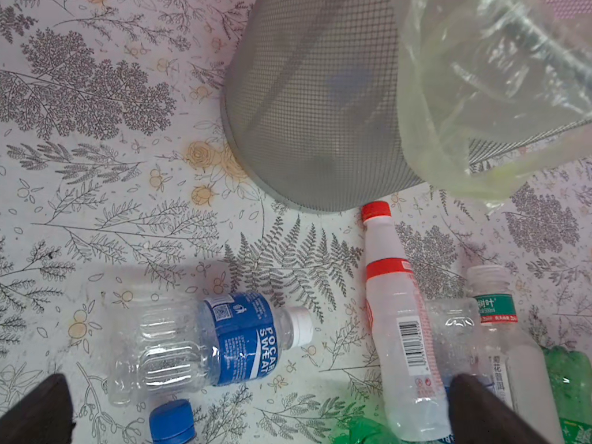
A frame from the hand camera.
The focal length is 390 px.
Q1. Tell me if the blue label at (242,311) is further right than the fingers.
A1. No

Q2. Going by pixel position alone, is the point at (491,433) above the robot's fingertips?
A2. No

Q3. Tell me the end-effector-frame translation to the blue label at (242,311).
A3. Left by 14 millimeters / down by 135 millimeters / forward by 163 millimeters

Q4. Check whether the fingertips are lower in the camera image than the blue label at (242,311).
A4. Yes

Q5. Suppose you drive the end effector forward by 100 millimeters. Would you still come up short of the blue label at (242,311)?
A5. Yes

